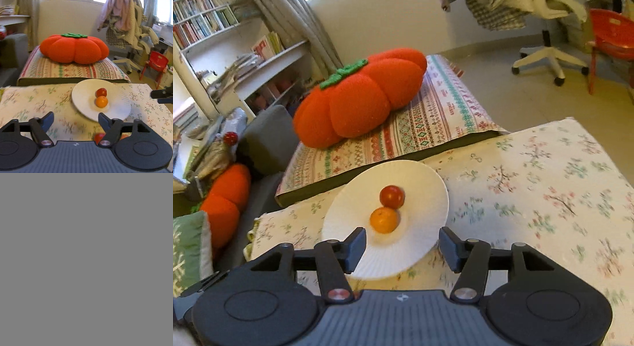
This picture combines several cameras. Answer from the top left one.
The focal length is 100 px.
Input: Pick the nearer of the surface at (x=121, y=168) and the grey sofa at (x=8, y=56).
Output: the surface at (x=121, y=168)
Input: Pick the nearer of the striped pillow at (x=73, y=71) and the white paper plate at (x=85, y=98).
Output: the white paper plate
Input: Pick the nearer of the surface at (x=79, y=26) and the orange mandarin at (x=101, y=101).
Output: the orange mandarin at (x=101, y=101)
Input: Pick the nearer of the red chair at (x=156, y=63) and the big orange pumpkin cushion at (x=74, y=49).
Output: the big orange pumpkin cushion
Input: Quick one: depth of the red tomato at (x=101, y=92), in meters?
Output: 0.356 meters
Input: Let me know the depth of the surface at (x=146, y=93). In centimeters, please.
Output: 48.7 centimeters
